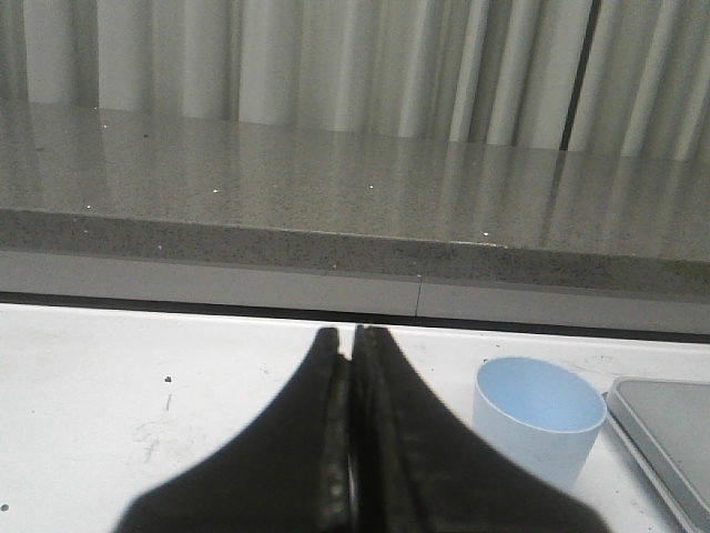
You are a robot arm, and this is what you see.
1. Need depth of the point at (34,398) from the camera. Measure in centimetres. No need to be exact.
Roughly 40 cm.
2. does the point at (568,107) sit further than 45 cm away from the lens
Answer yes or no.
yes
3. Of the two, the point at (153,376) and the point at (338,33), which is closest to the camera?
The point at (153,376), by the look of it.
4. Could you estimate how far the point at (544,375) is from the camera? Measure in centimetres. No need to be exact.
Approximately 36 cm.
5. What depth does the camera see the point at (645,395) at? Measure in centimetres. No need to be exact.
I'd estimate 41 cm.
